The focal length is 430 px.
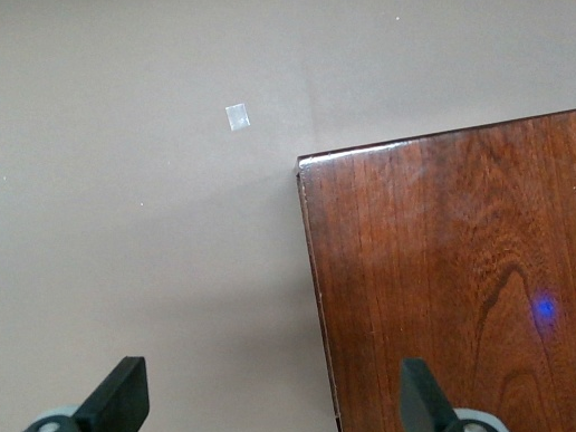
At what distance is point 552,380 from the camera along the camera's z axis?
0.358 m

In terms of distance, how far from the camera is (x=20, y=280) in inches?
22.06

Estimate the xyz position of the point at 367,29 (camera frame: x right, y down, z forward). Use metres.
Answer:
(0.098, -0.229, 0.544)

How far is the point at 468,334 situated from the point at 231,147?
347 millimetres

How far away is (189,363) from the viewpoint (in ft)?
1.866

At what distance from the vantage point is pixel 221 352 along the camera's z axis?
22.36 inches

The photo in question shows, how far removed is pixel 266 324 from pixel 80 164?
0.318 metres

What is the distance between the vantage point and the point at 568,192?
34.8 centimetres

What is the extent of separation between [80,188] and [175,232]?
136 millimetres

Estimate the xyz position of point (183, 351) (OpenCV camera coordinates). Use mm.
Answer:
(-140, 181, 568)

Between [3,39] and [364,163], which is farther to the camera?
[3,39]

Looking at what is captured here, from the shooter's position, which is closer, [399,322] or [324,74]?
[399,322]

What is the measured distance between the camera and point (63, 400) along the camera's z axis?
571mm

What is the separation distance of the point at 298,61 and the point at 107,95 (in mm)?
244

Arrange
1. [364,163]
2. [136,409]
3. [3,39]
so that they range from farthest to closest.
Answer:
[3,39], [364,163], [136,409]

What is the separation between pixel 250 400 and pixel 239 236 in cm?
22.4

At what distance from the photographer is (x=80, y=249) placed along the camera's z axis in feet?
1.831

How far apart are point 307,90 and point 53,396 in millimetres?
535

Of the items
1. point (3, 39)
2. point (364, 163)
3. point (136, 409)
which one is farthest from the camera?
point (3, 39)

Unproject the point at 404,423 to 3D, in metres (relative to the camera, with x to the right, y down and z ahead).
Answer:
(0.038, 0.068, 0.139)

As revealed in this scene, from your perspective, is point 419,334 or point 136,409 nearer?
point 136,409

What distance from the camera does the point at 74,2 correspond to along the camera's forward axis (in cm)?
53.8

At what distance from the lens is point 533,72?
0.549 meters
